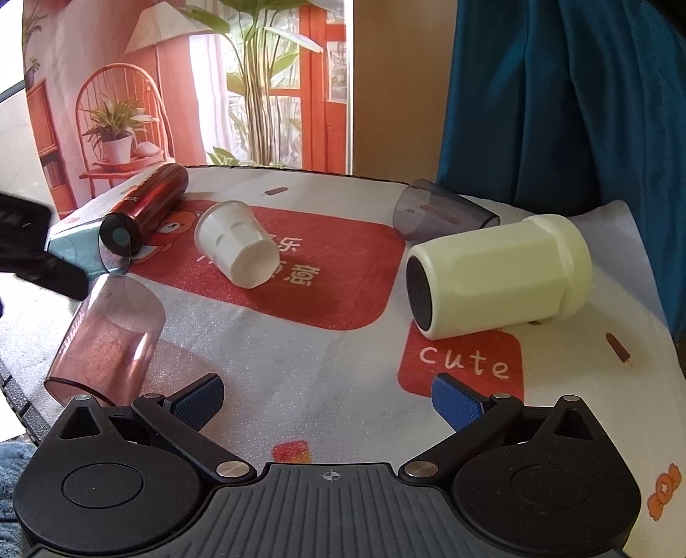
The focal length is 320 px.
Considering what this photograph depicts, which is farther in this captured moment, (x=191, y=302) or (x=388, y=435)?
(x=191, y=302)

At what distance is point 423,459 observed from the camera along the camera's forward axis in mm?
61

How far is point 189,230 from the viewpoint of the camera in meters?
0.374

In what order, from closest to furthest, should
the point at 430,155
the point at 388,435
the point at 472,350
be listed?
the point at 388,435 < the point at 472,350 < the point at 430,155

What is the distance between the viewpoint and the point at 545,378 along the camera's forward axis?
7.76 inches

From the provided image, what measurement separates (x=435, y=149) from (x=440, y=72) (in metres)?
0.177

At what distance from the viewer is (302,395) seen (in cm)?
20.2

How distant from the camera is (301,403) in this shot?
0.648 feet

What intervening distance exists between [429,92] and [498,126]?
214 millimetres

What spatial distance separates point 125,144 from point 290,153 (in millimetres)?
544

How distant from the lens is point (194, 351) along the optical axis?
229mm

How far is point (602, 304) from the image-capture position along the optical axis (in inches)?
9.98

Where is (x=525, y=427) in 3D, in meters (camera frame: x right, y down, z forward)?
(0.058, 0.038, 0.076)

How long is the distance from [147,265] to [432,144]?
1.893ft

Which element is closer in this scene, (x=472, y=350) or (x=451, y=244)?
(x=451, y=244)

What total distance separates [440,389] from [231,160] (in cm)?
80.9

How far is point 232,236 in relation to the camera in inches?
10.16

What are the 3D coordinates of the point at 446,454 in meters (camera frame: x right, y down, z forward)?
(0.026, 0.034, 0.062)

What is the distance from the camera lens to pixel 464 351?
8.81 inches

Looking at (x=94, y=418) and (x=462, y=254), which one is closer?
(x=94, y=418)

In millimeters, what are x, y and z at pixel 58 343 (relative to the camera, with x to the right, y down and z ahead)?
(-263, 42, 229)

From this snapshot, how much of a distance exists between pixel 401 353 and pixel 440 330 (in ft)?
0.120

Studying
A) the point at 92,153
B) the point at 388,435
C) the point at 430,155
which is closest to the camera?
the point at 388,435
